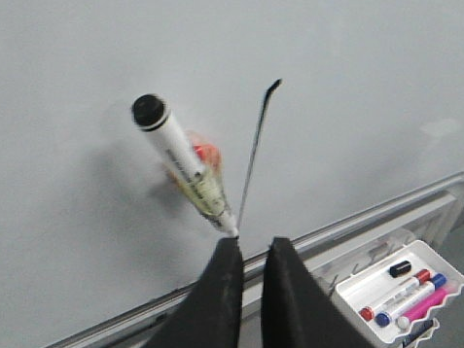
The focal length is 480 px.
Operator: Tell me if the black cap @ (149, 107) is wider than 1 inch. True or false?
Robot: False
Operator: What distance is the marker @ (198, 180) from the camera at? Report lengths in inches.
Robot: 9.4 inches
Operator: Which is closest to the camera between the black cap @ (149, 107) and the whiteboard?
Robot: The black cap
